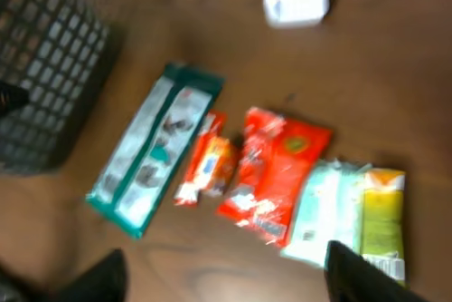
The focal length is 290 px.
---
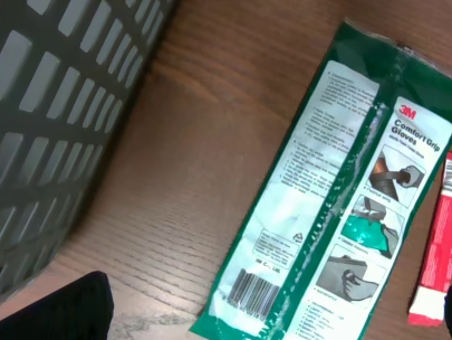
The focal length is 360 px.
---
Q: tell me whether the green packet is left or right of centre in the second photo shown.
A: right
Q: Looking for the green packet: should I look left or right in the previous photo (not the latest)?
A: left
